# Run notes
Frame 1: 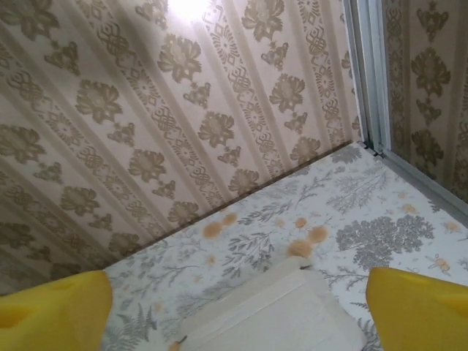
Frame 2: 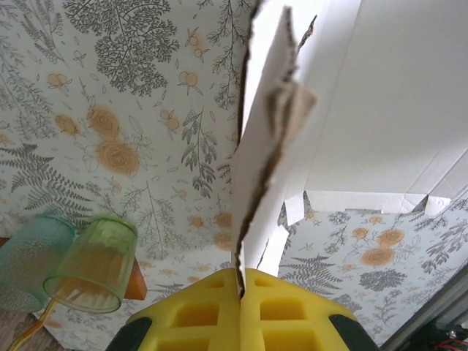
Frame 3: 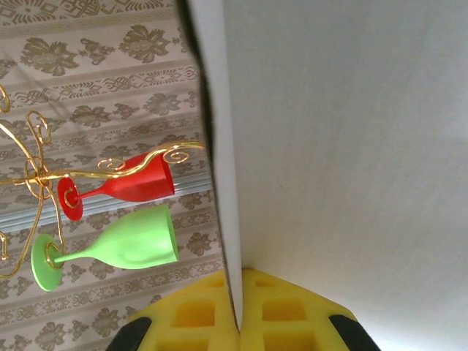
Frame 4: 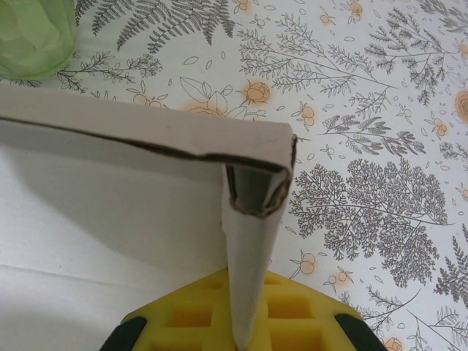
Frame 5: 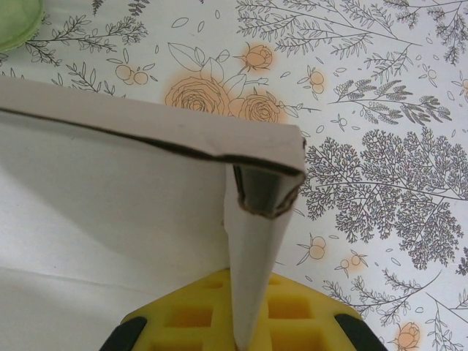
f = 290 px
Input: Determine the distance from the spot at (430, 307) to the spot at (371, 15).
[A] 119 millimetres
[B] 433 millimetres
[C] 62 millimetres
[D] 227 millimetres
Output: D
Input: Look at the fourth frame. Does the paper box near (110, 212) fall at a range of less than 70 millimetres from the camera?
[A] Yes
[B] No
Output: B
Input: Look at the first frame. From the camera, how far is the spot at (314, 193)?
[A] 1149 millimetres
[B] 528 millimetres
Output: B
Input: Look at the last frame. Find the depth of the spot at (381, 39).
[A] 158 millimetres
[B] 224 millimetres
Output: B
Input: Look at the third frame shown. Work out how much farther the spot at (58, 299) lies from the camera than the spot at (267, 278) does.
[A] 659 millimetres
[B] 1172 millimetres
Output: A
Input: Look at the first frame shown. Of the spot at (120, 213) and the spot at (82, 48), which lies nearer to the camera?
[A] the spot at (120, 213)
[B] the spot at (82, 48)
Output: B
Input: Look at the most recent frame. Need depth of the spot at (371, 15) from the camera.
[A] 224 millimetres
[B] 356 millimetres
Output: A
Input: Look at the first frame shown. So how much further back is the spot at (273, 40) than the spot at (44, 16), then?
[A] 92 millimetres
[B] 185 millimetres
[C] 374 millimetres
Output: A
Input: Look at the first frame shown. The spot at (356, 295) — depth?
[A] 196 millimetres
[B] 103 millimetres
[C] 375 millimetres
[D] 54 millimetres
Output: C
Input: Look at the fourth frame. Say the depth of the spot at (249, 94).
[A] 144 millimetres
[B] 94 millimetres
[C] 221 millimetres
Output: C
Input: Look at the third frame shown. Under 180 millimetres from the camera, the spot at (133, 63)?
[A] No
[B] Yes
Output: A
